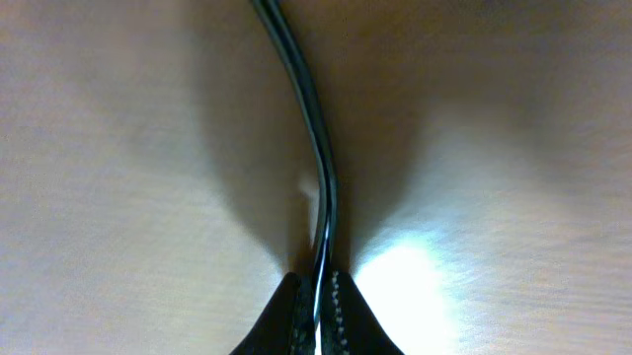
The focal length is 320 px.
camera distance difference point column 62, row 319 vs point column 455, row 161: 4.6 cm
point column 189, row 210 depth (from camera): 8.9 cm
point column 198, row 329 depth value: 11.5 cm
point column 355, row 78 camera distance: 6.7 cm
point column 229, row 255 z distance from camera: 9.5 cm
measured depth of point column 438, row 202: 7.9 cm
